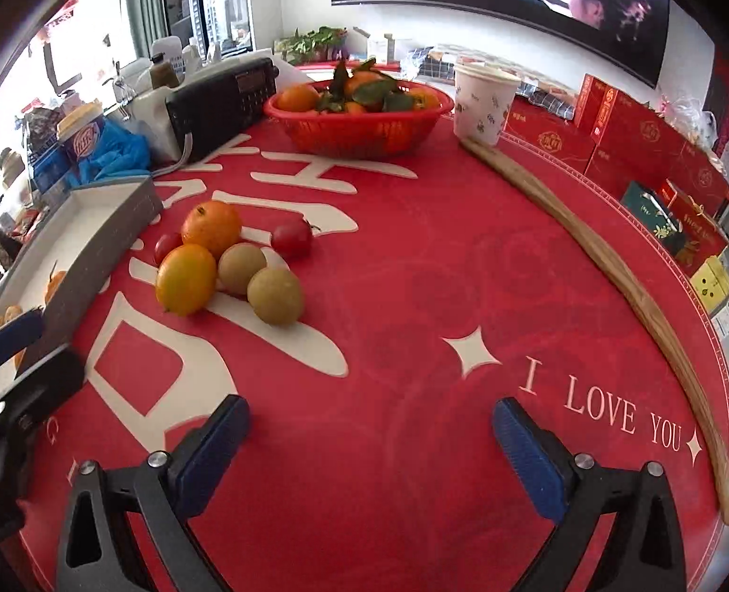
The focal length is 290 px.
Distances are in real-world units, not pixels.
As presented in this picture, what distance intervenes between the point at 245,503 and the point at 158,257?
0.144 meters

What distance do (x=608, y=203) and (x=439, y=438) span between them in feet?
0.994

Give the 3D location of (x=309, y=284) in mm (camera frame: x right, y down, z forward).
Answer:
(-28, -6, 149)

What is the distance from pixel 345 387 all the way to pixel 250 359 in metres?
0.046

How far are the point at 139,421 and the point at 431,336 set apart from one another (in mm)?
151

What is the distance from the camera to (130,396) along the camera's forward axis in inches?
4.28

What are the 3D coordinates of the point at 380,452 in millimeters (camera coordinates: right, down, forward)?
(6, 60, 100)

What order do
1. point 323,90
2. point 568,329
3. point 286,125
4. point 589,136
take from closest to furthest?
point 568,329 → point 286,125 → point 323,90 → point 589,136

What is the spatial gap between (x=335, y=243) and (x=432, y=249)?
56 millimetres

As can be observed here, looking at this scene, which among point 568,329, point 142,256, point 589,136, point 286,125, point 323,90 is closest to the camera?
point 568,329

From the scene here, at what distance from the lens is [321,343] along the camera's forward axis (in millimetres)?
129

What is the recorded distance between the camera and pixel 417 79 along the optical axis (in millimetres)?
1088

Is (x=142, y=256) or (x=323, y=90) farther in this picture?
(x=323, y=90)

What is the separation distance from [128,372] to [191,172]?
214 millimetres

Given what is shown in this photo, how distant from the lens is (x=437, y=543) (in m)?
0.076

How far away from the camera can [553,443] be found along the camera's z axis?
6.9cm

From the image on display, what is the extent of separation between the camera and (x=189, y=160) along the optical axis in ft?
0.810

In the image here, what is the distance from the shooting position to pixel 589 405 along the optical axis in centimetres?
10.4

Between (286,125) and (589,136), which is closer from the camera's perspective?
(286,125)

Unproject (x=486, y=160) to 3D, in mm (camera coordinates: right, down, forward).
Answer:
(109, -124, 227)

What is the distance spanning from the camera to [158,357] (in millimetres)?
123

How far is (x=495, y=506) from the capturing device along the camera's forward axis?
8.3 centimetres

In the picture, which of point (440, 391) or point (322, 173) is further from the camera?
point (322, 173)
